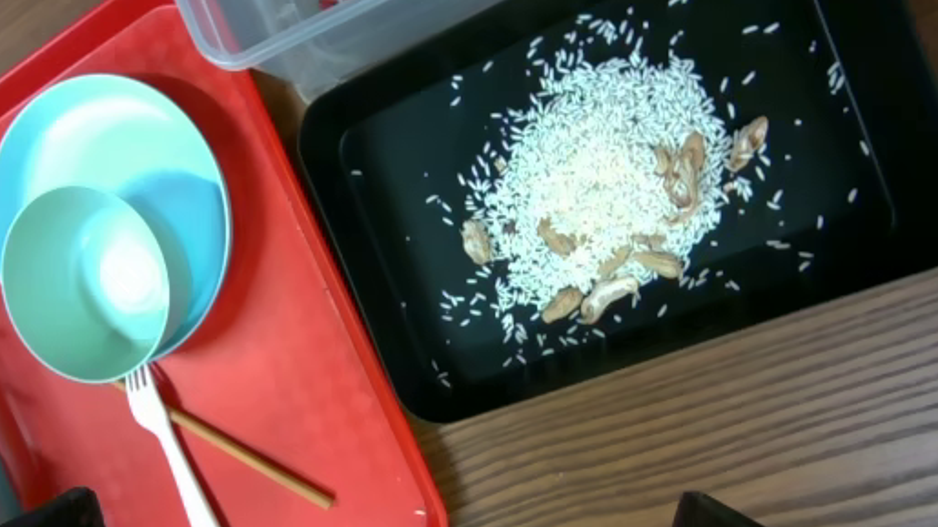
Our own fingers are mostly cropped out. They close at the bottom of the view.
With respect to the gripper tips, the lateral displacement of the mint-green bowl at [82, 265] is 0.21 m left.
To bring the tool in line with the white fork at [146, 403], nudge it left.
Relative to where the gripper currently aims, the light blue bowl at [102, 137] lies 0.19 m left and 0.01 m up.
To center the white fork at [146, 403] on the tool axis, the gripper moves 0.16 m left and 0.16 m down.
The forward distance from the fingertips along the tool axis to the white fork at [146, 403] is 0.26 m.
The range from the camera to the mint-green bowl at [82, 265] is 0.40 m.
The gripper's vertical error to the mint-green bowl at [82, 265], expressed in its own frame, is 0.07 m down.
